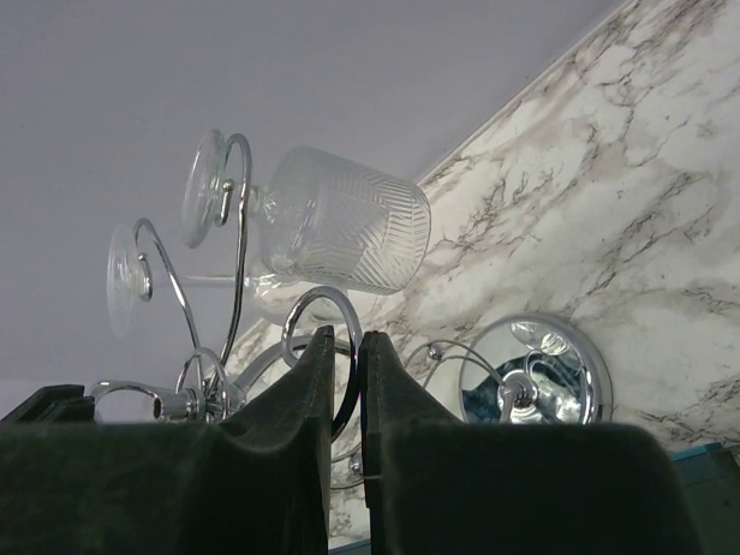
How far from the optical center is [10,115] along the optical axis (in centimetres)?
43.8

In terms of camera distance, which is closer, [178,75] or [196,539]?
[196,539]

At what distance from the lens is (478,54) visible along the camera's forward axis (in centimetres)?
48.2

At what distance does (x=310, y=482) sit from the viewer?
75 millimetres

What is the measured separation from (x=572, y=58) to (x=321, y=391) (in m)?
0.510

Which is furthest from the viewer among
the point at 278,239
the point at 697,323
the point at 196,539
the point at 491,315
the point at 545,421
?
the point at 491,315

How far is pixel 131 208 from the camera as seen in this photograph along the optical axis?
0.569m

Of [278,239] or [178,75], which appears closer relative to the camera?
[278,239]

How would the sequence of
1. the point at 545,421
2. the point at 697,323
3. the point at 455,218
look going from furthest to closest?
the point at 455,218, the point at 545,421, the point at 697,323

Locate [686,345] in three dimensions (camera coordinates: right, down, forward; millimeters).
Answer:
(245, 53, 357)

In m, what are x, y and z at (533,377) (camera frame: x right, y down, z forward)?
(0.150, 0.092, 0.427)

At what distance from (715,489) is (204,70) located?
51.9 centimetres

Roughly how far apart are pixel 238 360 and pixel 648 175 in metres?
0.736

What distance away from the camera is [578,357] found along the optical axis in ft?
1.342

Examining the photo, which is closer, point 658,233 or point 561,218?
point 658,233

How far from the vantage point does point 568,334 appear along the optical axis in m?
0.418

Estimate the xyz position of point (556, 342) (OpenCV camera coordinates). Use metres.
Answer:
(0.173, 0.061, 0.431)

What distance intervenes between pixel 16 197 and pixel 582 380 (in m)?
0.610

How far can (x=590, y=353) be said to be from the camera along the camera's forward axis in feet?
1.330

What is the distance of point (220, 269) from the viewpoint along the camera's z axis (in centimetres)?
71.5

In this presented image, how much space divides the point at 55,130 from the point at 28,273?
26.5 cm

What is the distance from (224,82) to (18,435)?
479 mm

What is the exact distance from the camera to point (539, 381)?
1.386 ft
